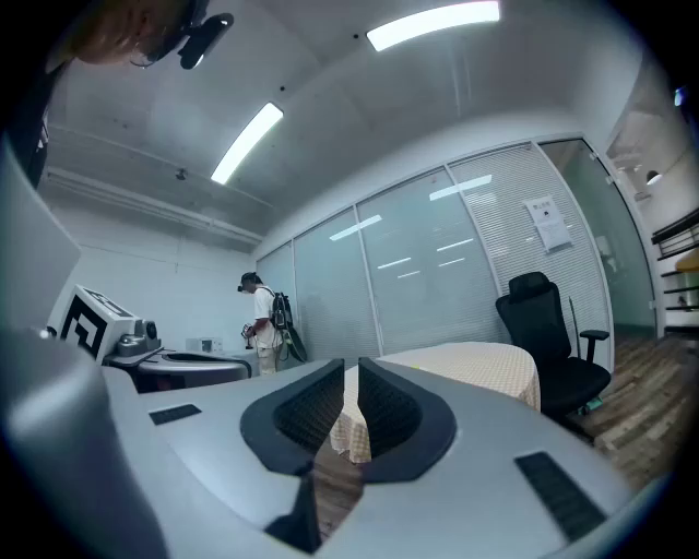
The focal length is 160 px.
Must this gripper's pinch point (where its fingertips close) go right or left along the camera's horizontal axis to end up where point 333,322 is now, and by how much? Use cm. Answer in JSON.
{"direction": "left", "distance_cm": 18.0}

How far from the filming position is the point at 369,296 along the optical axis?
1595 mm

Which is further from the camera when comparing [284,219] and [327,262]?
[284,219]

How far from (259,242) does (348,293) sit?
222.1cm

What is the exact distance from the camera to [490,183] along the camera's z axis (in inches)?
44.00

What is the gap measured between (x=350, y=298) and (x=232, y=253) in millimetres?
2412

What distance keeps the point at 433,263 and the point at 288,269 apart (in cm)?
185.3

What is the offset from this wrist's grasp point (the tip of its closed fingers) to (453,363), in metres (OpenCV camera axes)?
(0.524, 0.369, 0.596)

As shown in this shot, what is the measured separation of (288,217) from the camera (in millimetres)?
2486

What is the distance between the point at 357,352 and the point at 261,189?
302.0 centimetres

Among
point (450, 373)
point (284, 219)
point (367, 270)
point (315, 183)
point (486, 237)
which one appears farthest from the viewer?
point (284, 219)

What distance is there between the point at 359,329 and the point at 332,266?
0.759 metres

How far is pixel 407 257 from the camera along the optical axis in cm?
146.6

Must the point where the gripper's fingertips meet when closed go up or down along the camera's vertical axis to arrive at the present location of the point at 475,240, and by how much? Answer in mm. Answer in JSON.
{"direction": "up", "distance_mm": 374}

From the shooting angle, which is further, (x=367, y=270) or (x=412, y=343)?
(x=367, y=270)

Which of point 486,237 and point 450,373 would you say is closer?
point 450,373

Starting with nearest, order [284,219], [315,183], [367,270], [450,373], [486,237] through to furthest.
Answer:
[450,373], [486,237], [367,270], [315,183], [284,219]

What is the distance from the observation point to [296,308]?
2.088m

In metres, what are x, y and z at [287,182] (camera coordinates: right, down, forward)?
(-1.097, -1.680, 2.548)

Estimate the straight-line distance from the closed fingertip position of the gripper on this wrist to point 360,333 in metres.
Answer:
1.561

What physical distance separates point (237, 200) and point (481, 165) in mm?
3670

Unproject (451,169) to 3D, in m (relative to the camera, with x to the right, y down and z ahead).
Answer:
(1.002, -1.090, 1.322)

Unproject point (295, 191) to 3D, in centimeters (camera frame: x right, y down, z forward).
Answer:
(-91.9, -145.6, 248.9)

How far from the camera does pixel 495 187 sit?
3.593ft

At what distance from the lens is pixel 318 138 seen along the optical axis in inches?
77.78

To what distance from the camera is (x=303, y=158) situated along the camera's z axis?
2220mm

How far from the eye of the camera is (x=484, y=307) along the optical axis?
42.72 inches
